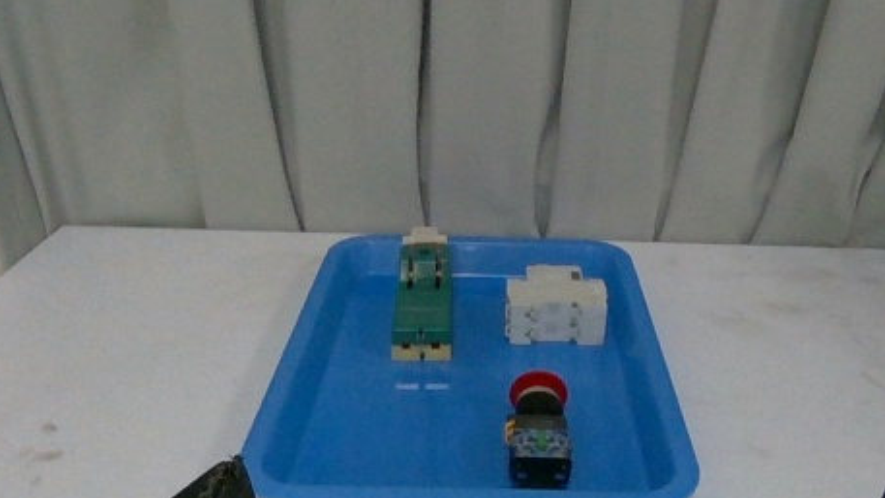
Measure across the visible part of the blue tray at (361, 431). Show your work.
Real size ~ 26.0 cm
Edge pixels: (277, 370), (668, 379)
Apparent size = sqrt((668 - 277)**2 + (379 - 370)**2) = 391 px
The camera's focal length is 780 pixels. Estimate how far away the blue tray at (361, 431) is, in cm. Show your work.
Distance = focal length * real size / apparent size = 780 * 26.0 / 391 = 51.9 cm
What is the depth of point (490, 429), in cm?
51.8
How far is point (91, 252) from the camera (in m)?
0.728
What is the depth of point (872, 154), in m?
0.702
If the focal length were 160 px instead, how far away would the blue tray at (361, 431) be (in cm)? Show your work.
Distance = focal length * real size / apparent size = 160 * 26.0 / 391 = 10.6 cm
